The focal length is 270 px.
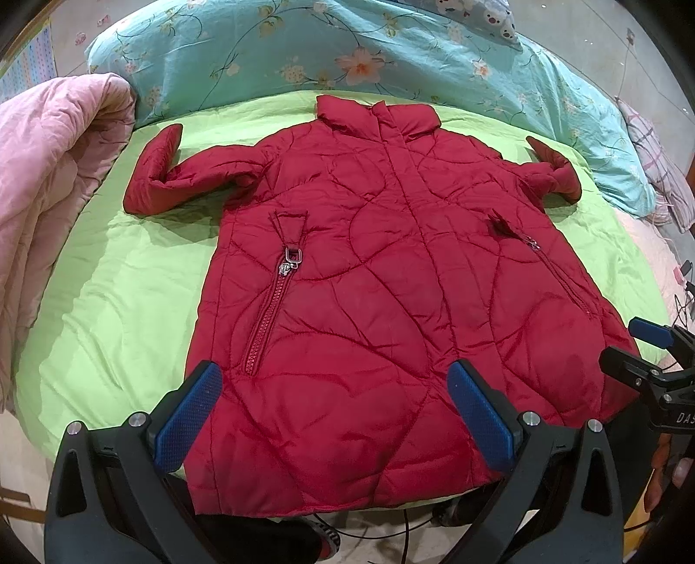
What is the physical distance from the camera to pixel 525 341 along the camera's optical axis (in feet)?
0.671

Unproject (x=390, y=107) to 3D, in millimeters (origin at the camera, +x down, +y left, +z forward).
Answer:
(-354, -110, 448)

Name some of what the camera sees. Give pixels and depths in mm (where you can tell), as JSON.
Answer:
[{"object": "pink quilt", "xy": [52, 182]}, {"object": "green sheet", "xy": [122, 278], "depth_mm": 265}, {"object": "turquoise floral duvet", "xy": [348, 48]}, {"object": "red quilted puffer jacket", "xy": [374, 269], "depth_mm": 262}]

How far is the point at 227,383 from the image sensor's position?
18.7cm

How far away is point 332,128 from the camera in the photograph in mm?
437

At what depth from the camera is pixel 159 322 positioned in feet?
0.800

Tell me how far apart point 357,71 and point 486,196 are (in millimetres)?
402

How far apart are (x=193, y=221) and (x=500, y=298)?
390 mm

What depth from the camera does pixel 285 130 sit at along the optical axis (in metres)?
0.417

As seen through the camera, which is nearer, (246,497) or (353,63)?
(246,497)

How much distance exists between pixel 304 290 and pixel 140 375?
19.4 centimetres

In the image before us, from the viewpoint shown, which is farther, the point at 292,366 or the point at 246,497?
the point at 292,366

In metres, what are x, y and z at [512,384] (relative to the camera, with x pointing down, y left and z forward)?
(0.087, -0.154, 0.185)

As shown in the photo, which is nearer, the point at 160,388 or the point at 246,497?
the point at 246,497

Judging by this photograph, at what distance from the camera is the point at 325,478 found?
0.150 metres

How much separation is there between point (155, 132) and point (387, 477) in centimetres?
72.6

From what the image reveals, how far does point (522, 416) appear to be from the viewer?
63 millimetres

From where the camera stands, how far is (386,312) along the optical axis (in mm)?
236
